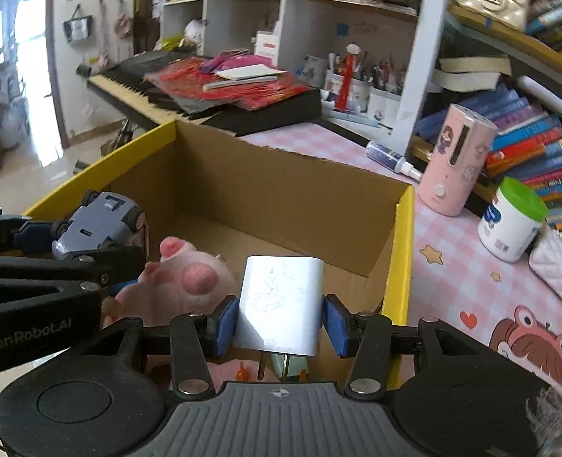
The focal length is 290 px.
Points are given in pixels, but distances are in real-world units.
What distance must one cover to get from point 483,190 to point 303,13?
64.6 centimetres

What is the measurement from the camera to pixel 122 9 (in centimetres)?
157.9

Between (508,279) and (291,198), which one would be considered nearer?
(291,198)

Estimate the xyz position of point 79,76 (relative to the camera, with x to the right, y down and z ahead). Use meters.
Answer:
(-1.602, -1.218, 1.690)

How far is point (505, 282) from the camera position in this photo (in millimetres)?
316

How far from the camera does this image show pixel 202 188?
1.012ft

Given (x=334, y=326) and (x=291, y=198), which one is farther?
(x=291, y=198)

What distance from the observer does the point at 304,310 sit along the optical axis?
12.5 cm

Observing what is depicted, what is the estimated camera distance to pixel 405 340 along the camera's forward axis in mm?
83

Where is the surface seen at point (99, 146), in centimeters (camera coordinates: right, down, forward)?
(-148.1, -67.1, 199.4)

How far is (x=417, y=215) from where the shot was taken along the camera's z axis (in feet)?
1.317

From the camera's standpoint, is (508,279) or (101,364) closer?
(101,364)

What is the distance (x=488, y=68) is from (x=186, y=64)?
0.757m

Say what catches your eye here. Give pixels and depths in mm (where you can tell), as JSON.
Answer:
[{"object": "green-lidded white jar", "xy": [513, 218], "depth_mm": 314}, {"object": "white plug adapter", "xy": [281, 304], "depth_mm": 127}, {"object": "car", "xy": [97, 225], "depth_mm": 139}, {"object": "box", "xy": [274, 191], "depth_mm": 276}, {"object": "white quilted purse", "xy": [559, 265]}, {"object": "pink plush pig", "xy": [184, 280], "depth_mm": 173}]

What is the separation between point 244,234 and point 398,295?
21.4 centimetres

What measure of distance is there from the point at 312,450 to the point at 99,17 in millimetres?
2642

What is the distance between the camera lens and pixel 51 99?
1630 millimetres

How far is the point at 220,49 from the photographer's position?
943 millimetres
